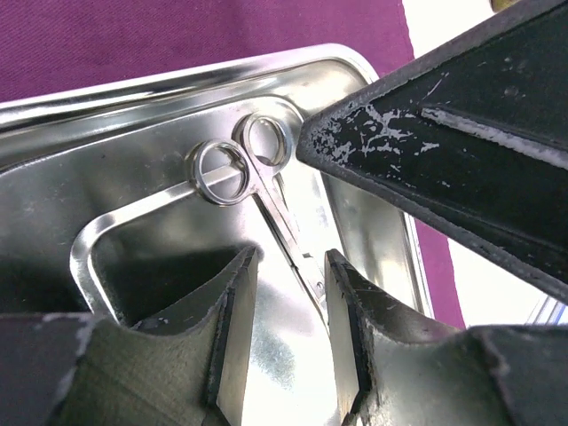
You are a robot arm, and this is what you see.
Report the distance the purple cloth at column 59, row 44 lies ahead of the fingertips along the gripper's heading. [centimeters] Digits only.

3.0

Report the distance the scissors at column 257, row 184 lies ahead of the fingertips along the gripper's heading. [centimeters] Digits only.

3.0

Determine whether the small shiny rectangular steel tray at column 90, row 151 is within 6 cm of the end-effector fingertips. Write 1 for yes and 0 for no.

0

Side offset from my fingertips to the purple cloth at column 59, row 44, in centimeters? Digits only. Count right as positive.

-7.5

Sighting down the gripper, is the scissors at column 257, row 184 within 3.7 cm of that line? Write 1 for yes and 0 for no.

1

